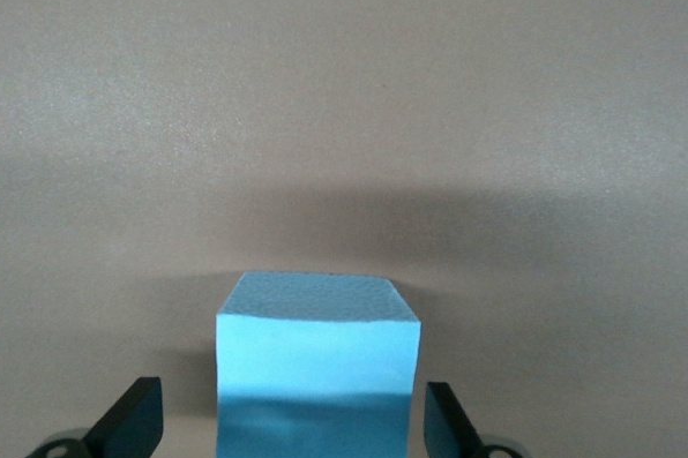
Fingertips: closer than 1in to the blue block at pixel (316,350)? no
